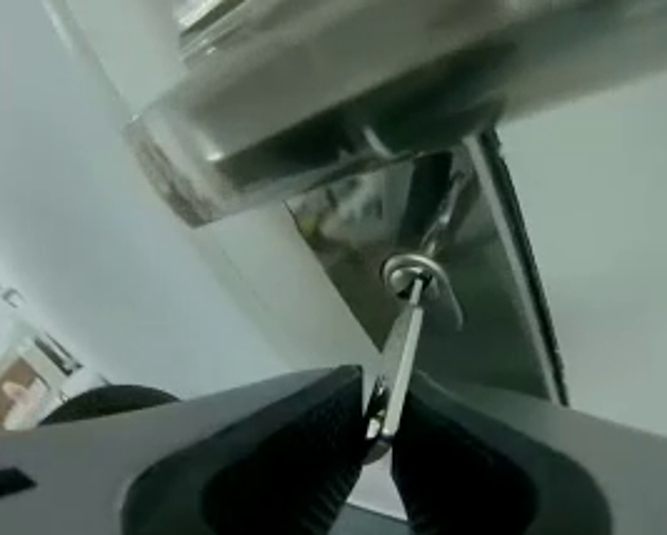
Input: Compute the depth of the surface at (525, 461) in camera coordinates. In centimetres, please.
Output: about 6.3 centimetres
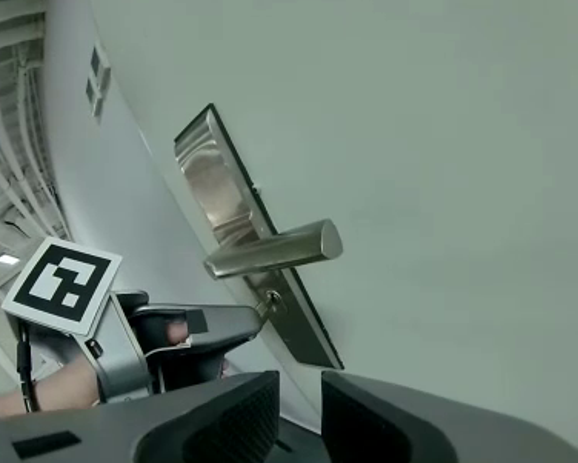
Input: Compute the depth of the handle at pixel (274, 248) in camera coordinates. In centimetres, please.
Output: about 14.3 centimetres
